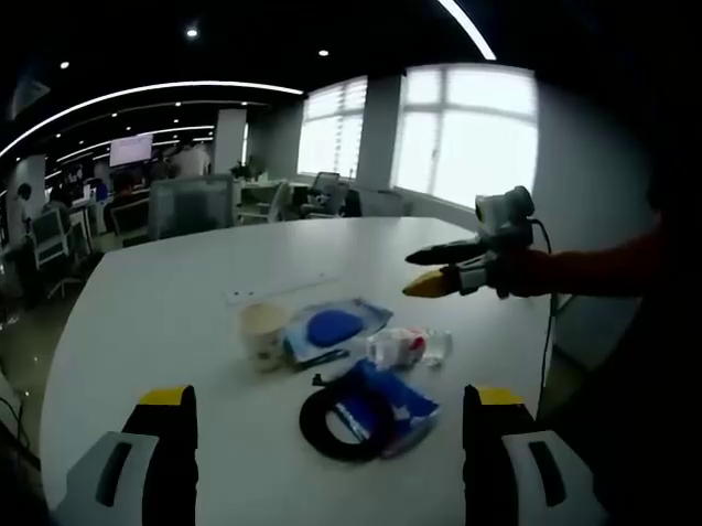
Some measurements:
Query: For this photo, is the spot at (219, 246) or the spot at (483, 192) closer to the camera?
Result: The spot at (219, 246).
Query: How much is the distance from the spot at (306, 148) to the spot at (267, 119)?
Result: Approximately 197 cm.
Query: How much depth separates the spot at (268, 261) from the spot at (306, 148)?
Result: Approximately 366 cm.
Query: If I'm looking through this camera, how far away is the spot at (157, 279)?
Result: Approximately 49 cm.
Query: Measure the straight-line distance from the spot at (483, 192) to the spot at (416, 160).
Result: Approximately 98 cm.
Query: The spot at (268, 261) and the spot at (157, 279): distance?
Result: Approximately 35 cm.
